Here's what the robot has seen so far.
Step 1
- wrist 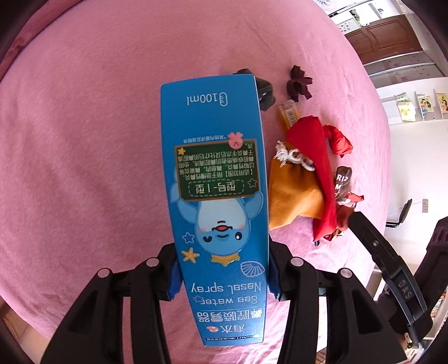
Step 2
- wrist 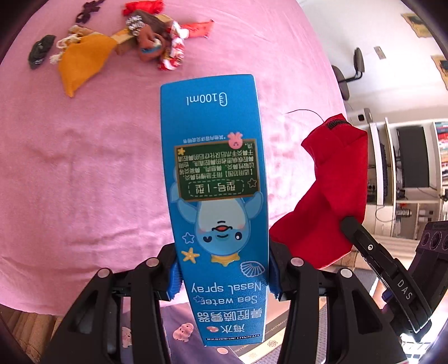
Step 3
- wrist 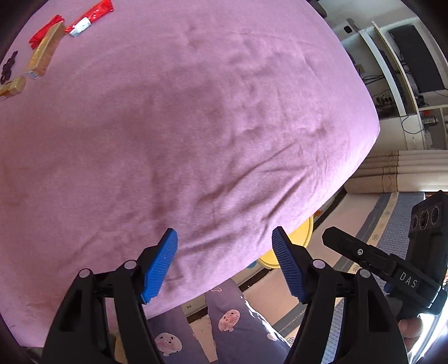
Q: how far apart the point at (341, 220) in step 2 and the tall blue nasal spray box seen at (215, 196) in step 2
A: They're about 12.6 cm apart.
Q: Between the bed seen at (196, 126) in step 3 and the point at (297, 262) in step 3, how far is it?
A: Around 19.1 cm, point to point.
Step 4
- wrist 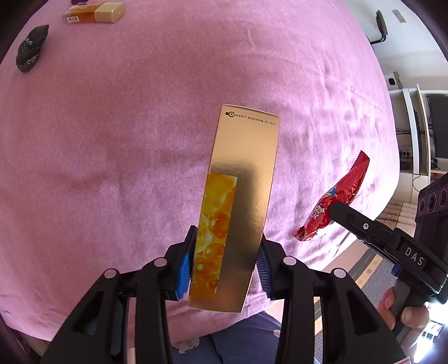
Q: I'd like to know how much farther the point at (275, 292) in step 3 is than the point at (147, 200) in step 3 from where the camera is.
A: I'd say 46.0 cm.
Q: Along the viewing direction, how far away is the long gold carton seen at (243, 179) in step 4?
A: Somewhere near 9.5 cm.
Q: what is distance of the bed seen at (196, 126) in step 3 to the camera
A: 21.0 cm.
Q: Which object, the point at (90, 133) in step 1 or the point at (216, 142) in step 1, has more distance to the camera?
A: The point at (90, 133) in step 1 is further.
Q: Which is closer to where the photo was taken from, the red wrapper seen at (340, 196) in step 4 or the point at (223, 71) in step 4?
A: The red wrapper seen at (340, 196) in step 4 is the nearer one.
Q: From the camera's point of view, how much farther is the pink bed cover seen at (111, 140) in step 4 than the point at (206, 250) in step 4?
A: About 5.8 cm further away.
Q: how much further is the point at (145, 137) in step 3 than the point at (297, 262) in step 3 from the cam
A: 11.1 cm more distance.
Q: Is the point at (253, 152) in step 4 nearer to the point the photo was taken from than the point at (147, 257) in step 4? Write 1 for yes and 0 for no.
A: 1
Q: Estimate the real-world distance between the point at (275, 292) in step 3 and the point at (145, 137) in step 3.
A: I get 78.1 cm.
